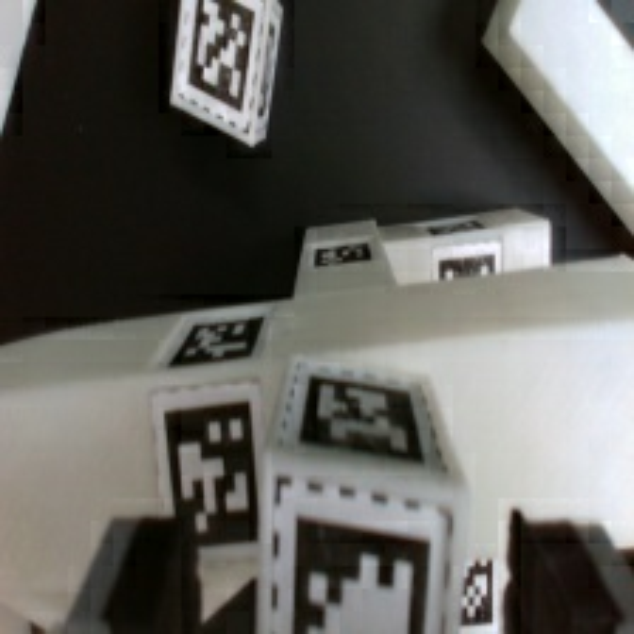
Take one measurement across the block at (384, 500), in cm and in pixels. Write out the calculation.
Actual span ≈ 3.0 cm
Endpoints: (263, 495), (466, 504)
Span in pixels = √((466 − 263)² + (504 − 495)²) = 203 px
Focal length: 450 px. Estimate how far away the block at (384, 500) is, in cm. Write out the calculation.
Distance from the camera = focal length × actual span / span in pixels = 450 × 3.0 / 203 = 6.7 cm
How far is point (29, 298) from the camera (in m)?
0.203
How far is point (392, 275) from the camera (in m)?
0.139
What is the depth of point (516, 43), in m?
0.157
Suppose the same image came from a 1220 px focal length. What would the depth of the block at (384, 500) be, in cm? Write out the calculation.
Distance from the camera = focal length × actual span / span in pixels = 1220 × 3.0 / 203 = 18.0 cm
